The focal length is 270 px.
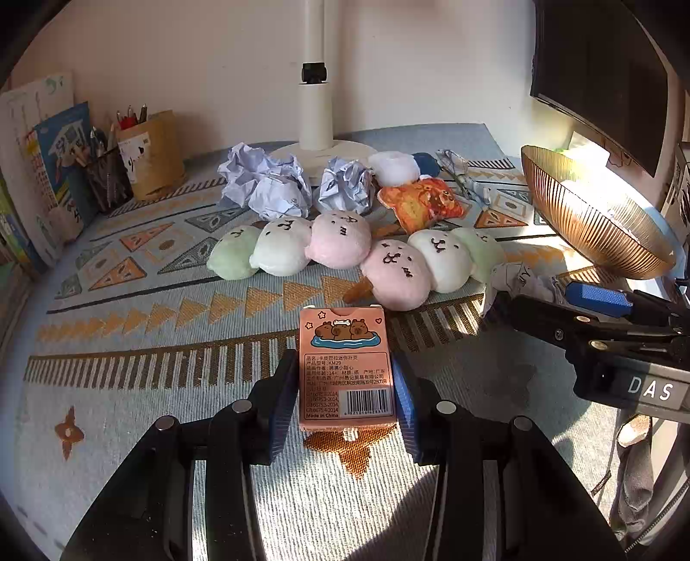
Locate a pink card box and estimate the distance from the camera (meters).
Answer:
(347, 371), 0.106 meters

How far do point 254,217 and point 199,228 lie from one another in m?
0.059

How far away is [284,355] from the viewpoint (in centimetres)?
10.7

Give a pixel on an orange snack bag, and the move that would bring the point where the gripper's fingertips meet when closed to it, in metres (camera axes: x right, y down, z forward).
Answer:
(423,203), offset (0.071, -0.108, 0.085)

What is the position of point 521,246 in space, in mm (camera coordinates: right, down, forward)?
(176, -41, 215)

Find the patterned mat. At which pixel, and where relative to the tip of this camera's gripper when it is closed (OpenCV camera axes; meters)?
(151, 302), offset (-0.148, -0.023, 0.037)

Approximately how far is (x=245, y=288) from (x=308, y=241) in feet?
0.194

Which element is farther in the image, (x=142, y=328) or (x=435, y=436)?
(x=142, y=328)

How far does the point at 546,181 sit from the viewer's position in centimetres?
18.9

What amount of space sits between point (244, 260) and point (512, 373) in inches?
7.15

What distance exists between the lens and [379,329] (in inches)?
4.64

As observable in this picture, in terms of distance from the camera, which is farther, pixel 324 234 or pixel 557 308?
pixel 324 234

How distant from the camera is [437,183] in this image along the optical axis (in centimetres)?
23.6

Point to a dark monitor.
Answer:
(604,65)

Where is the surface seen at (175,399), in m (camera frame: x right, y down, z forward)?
(-0.094, 0.063, 0.119)

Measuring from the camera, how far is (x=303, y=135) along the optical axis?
12.61 inches

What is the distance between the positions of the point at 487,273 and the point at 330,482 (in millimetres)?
162

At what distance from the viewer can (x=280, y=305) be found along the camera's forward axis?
0.168 meters

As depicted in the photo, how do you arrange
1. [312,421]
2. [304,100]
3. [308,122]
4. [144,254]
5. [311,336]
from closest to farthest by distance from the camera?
[312,421] → [311,336] → [144,254] → [304,100] → [308,122]

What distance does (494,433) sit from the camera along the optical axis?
0.063m

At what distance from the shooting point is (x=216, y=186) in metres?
0.302
